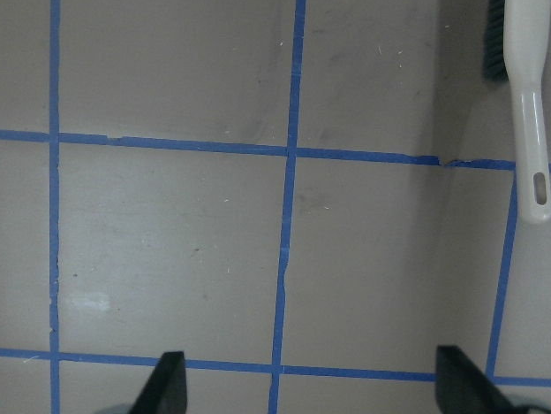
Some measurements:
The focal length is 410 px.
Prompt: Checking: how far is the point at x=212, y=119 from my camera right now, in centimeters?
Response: 41.8

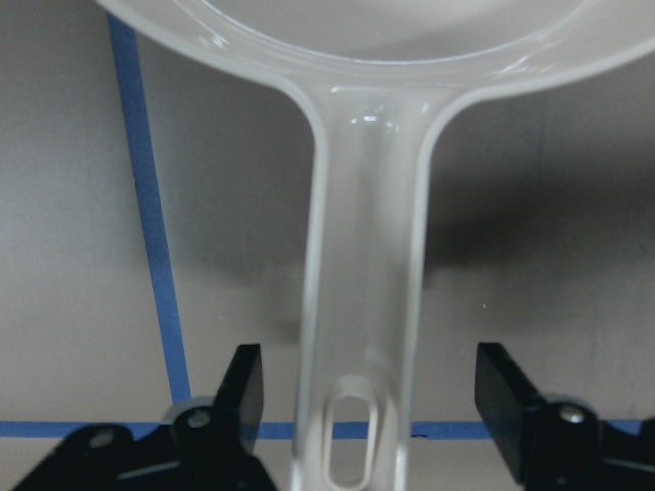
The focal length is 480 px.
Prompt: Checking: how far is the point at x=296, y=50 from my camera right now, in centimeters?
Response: 17.5

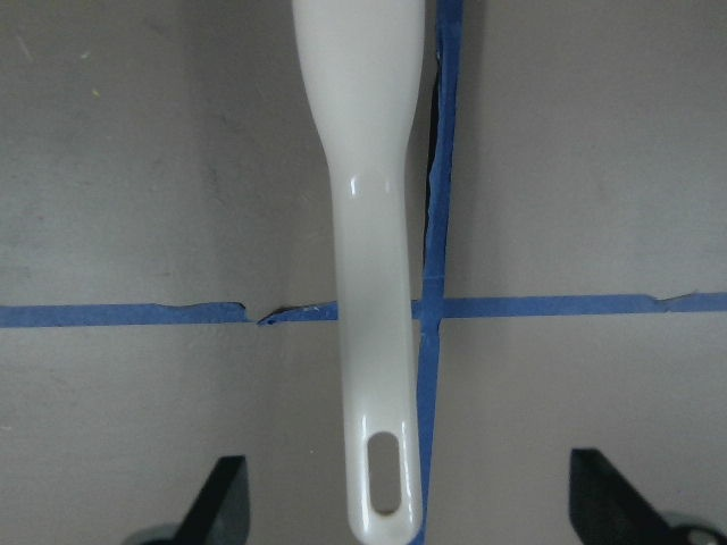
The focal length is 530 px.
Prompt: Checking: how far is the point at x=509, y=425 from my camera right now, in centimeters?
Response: 26.5

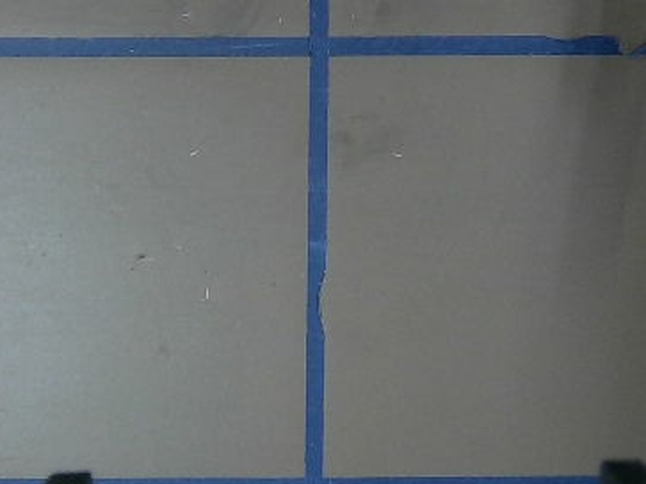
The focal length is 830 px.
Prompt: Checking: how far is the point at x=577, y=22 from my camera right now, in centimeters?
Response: 42.0

